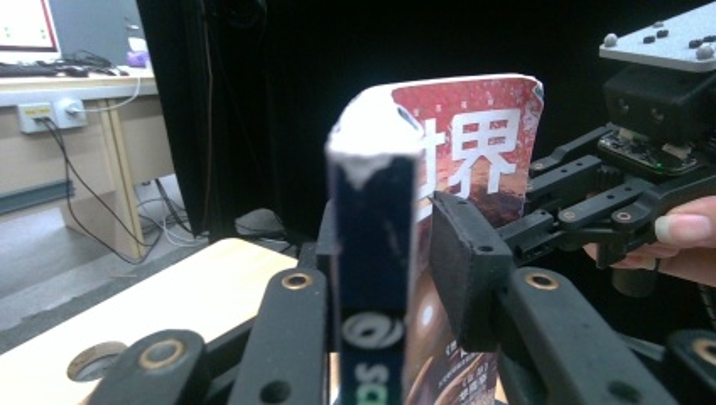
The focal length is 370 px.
Comparing pixel (206,61) and pixel (119,199), the smaller distance from the camera belongs to pixel (206,61).
From where the picture was taken, pixel (141,264) is about 1.51 m away.
The straight-line distance between pixel (61,280) and pixel (97,110) is 0.66 m.
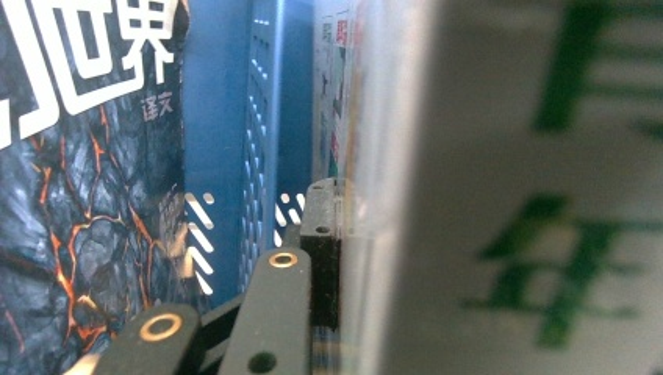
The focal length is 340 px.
Comparing pixel (58,110) and pixel (180,261), the smaller distance from the camera belongs to pixel (58,110).
From where the picture was taken, pixel (61,132) is about 0.09 m away.
The straight-line distance between pixel (180,261) and pixel (283,325) is 0.17 m.
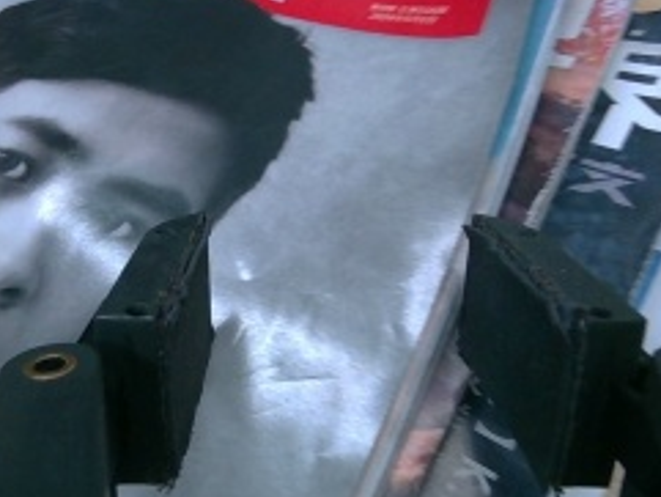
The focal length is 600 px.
Comparing pixel (640,372) and pixel (122,17), the smaller distance from the camera belongs to pixel (640,372).
From where the picture was taken, pixel (303,328) is about 0.11 m away.
The straight-line distance between pixel (122,17) and pixel (371,333) is 0.12 m.
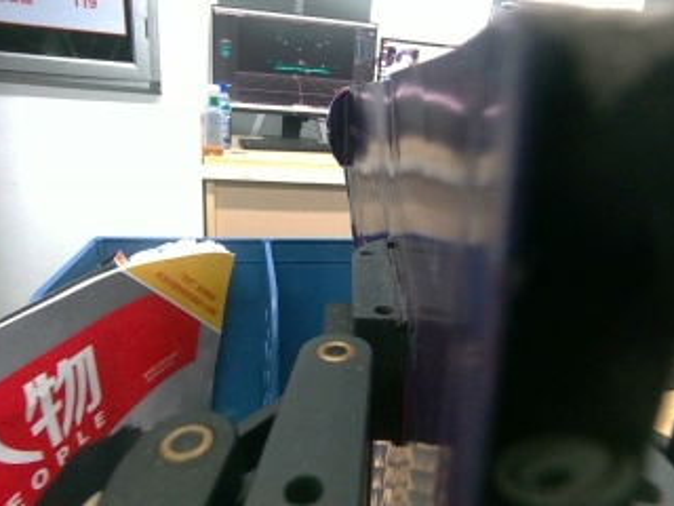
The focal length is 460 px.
Comparing pixel (310,117) and pixel (137,131), the smaller distance from the camera belongs to pixel (137,131).
From where the picture was taken, pixel (283,226) is about 1.46 m away.
The straight-line distance between pixel (144,28) and pixel (137,131) is 0.26 m.
